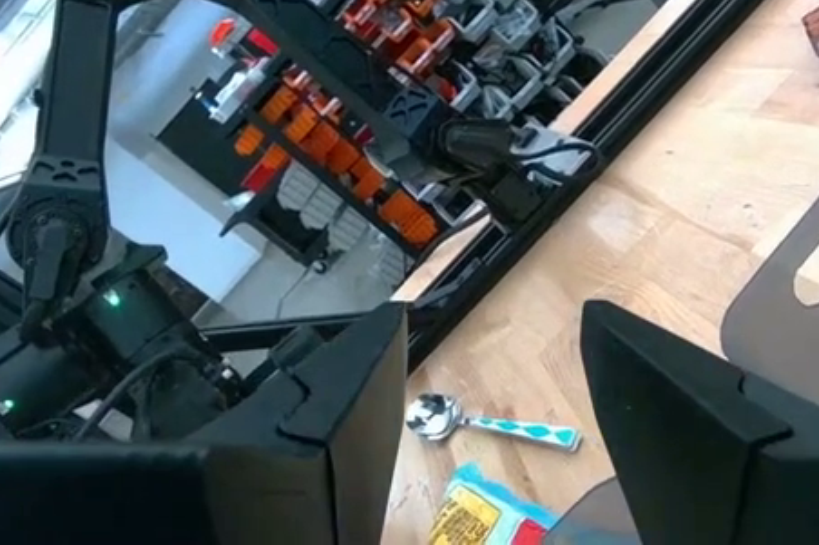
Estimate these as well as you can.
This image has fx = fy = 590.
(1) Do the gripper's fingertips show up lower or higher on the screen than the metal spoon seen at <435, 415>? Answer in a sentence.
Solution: The gripper's fingertips are higher in the frame.
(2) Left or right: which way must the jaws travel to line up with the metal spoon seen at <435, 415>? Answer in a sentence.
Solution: The metal spoon seen at <435, 415> lies to the gripper's left.
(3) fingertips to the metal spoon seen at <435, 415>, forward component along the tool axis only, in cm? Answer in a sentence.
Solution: The approach-axis offset between the TCP and the metal spoon seen at <435, 415> is 27.6 centimetres.
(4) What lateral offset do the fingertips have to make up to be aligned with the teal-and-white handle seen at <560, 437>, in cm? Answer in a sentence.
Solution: Measured left/right from the fingertips, the teal-and-white handle seen at <560, 437> sits 6.3 centimetres to the right.
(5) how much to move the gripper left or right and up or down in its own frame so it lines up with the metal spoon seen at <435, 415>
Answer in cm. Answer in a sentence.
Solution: The sideways and vertical offset from the gripper's axis to the metal spoon seen at <435, 415> is 1.1 centimetres to the left and 24.4 centimetres down.
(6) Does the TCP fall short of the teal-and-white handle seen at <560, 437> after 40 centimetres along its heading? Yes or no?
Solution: No.
